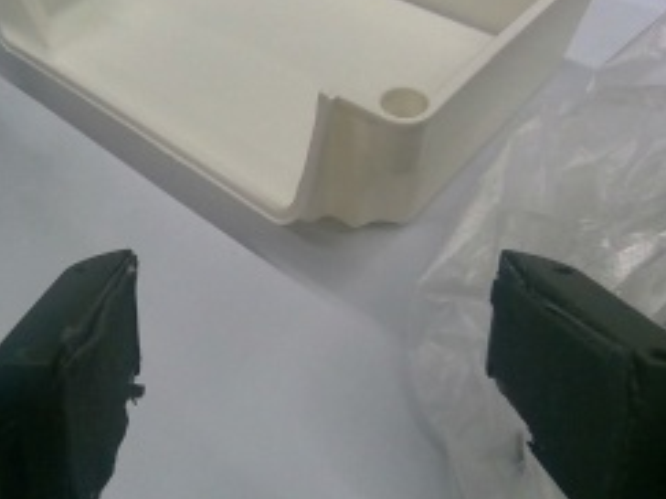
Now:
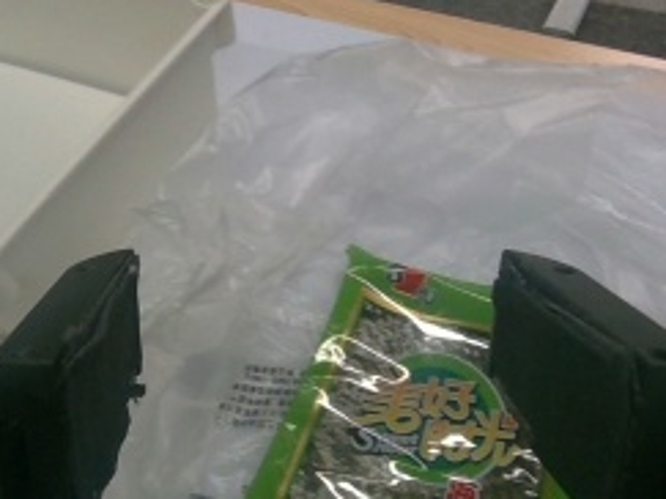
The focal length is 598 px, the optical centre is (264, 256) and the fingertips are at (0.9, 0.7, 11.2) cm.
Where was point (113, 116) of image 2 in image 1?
[528, 17]
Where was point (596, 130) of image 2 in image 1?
out of view
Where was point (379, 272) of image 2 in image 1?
out of view
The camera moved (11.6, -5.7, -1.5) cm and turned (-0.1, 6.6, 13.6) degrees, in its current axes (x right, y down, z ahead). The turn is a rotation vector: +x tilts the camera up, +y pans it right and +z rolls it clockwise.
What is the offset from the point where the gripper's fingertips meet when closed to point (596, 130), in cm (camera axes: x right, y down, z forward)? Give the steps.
Same point in image 1: out of view, so can't triangulate
Depth ~ 21.6 cm
Right of the camera = (x - centre x) * depth / focal length = (596 - 264) * 21.6 / 598 = 12.0 cm
Down from the camera = (y - centre y) * depth / focal length = (130 - 256) * 21.6 / 598 = -4.6 cm
Offset = (right, down, depth) - fingertips = (12.0, -4.6, 21.6) - (0.9, 0.7, 11.2) = (11.1, -5.3, 10.4) cm
Between the fingers? no
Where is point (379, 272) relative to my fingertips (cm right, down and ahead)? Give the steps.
Same point in image 1: out of view, so can't triangulate
Depth ~ 24.6 cm
Right of the camera = (x - centre x) * depth / focal length = (379 - 264) * 24.6 / 598 = 4.7 cm
Down from the camera = (y - centre y) * depth / focal length = (272 - 256) * 24.6 / 598 = 0.7 cm
Offset = (right, down, depth) - fingertips = (4.7, 0.7, 24.6) - (0.9, 0.7, 11.2) = (3.8, 0.0, 13.4) cm
Between the fingers? no
